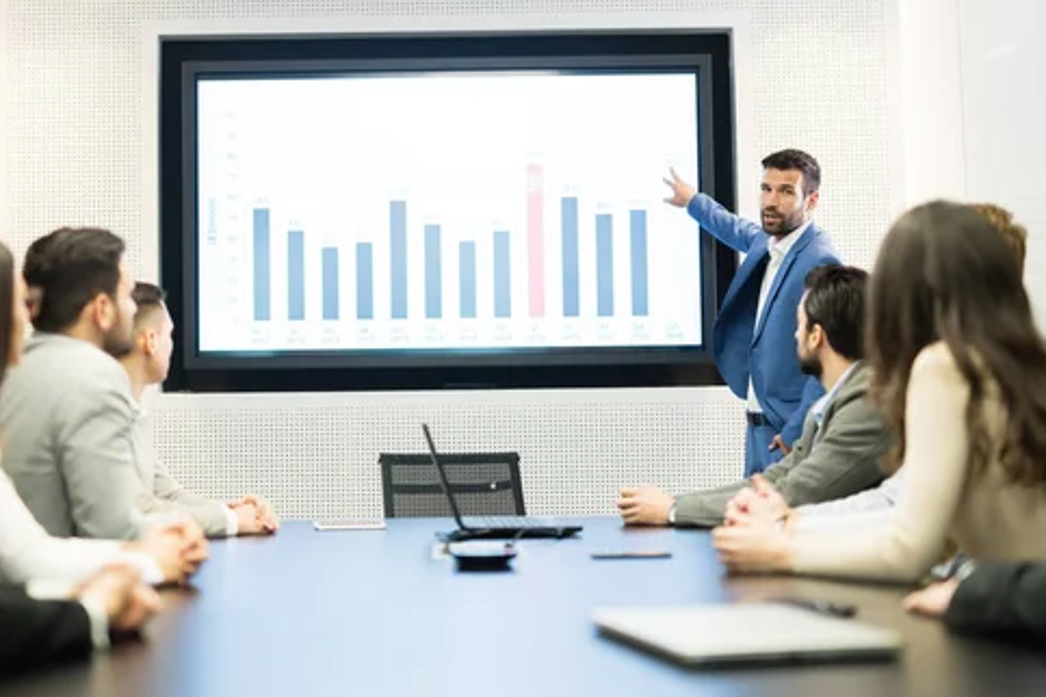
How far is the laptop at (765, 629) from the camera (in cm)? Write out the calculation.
Edge pixels: (614, 639), (890, 629)
Physical size ≈ 29.0 cm
Size in the image = √((890 − 614)² + (639 − 629)²) = 276 px
Focal length ≈ 1360 px
Distance = focal length × physical size / size in the image = 1360 × 29.0 / 276 = 142.9 cm
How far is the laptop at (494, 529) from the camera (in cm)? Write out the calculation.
Edge pixels: (422, 425), (582, 530)
Physical size ≈ 40.5 cm
Size in the image = √((582 − 422)² + (530 − 425)²) = 191 px
Distance = focal length × physical size / size in the image = 1360 × 40.5 / 191 = 288.4 cm
